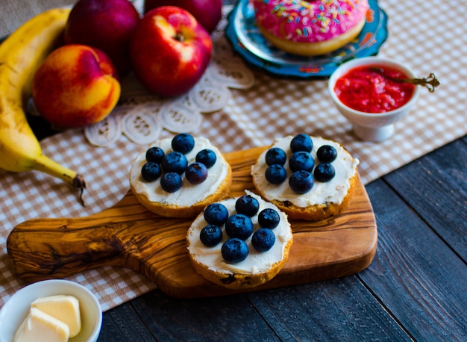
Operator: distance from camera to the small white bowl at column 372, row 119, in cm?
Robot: 63.7cm
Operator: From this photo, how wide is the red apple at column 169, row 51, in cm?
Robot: 7.2cm
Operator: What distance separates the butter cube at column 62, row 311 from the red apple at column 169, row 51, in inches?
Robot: 9.2in
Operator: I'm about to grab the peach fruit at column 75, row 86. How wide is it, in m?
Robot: 0.068m
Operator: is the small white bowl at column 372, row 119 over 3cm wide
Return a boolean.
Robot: true
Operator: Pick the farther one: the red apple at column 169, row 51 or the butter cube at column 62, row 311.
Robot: the red apple
